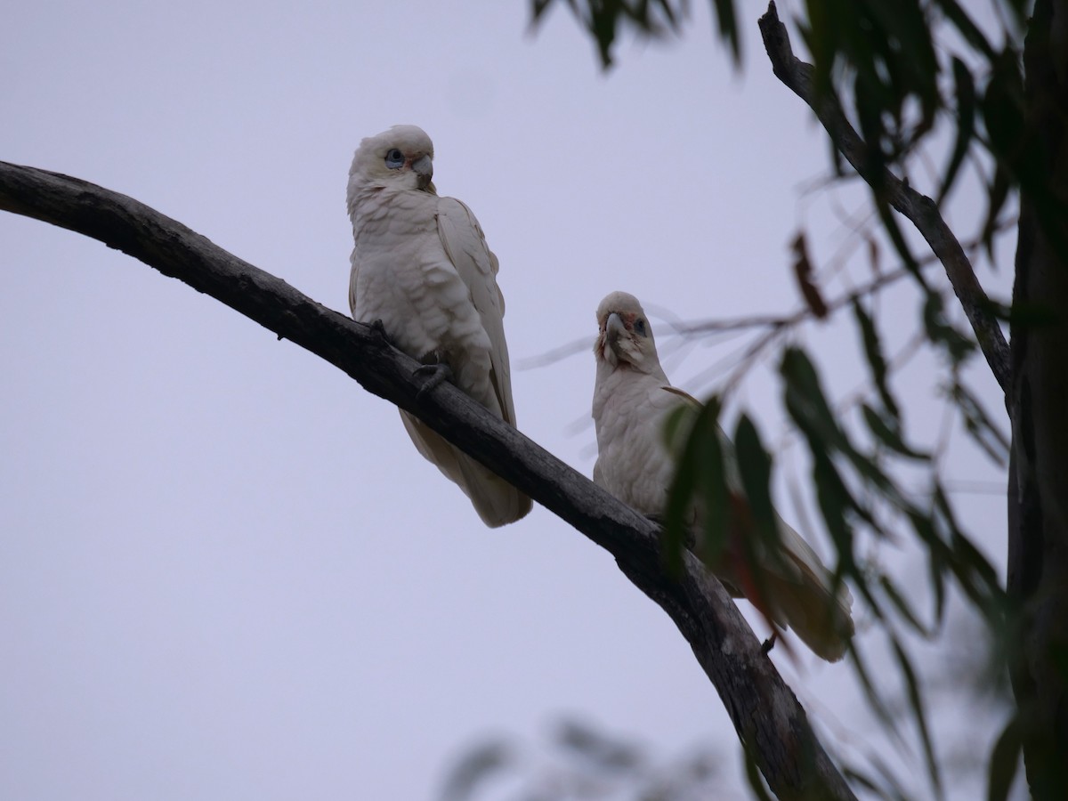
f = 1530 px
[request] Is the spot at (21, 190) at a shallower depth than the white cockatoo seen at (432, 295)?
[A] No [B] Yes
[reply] [B] Yes
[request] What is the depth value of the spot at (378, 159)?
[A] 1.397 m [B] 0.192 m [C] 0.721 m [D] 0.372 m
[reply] [A] 1.397 m
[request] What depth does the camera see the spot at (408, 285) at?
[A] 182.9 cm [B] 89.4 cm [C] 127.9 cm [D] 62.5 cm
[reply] [C] 127.9 cm
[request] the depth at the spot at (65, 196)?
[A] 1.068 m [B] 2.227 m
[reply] [A] 1.068 m
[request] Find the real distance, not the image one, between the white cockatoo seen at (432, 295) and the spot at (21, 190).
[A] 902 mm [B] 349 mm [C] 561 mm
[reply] [B] 349 mm
